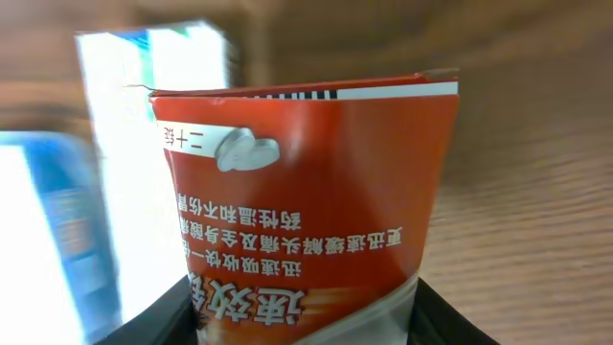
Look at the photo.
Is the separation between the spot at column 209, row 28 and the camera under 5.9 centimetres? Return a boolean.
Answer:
false
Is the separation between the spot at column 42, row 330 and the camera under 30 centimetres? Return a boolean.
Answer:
true
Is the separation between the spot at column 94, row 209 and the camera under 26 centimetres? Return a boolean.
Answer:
true
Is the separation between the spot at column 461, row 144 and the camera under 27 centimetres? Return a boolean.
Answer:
true
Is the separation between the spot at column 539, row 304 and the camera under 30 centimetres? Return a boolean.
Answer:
true
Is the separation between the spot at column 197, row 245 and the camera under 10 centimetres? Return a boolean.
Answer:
true
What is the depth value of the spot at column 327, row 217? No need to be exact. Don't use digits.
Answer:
six centimetres
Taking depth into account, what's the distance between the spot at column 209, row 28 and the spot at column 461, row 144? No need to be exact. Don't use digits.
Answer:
thirteen centimetres
